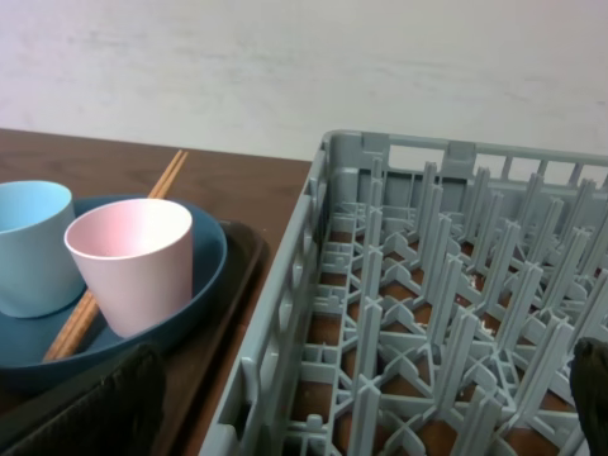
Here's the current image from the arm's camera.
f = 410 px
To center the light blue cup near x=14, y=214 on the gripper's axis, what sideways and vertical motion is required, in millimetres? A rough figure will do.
To line the gripper up with the light blue cup near x=14, y=214 in its own frame, it should move 264 mm to the left and 50 mm down.

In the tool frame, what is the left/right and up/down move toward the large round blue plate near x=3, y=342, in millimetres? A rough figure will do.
Shift 250 mm to the left and 122 mm down.

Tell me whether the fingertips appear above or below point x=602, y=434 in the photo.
The fingertips appear above point x=602, y=434 in the photo.

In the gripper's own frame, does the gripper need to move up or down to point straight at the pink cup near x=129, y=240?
In the gripper frame, pointing straight at the pink cup near x=129, y=240 requires the gripper to move down.

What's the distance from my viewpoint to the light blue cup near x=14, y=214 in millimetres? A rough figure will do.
Close to 311 mm.

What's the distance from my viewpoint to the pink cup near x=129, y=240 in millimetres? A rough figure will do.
Close to 306 mm.

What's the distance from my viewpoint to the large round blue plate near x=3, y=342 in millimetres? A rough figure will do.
Close to 285 mm.

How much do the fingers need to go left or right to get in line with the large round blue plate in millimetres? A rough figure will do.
Around 250 mm to the left.

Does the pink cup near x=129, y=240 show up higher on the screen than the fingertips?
Yes.

